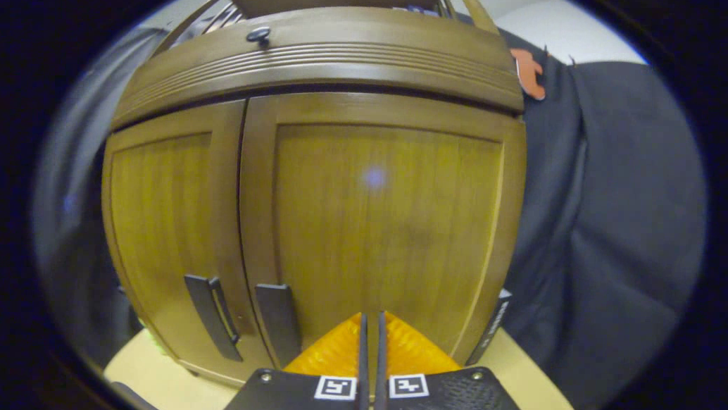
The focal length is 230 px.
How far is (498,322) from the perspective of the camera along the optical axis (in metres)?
0.188

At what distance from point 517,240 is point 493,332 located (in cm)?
20.0

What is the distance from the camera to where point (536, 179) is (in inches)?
12.33

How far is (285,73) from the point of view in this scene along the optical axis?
0.076m

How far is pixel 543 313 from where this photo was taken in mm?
334

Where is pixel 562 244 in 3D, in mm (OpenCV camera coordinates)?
(402, 81, 319)

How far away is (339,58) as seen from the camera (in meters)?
0.076

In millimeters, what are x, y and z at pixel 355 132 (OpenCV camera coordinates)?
(-4, -35, 91)

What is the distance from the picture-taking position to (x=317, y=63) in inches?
3.00

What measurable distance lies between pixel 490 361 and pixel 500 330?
8.8 cm

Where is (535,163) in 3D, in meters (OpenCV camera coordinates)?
(0.301, -0.092, 0.311)

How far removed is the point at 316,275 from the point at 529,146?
40.7 centimetres

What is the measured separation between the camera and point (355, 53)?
7.6 centimetres

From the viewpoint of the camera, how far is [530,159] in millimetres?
311

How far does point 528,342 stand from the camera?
0.337m

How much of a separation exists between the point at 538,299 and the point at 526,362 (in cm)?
21.6
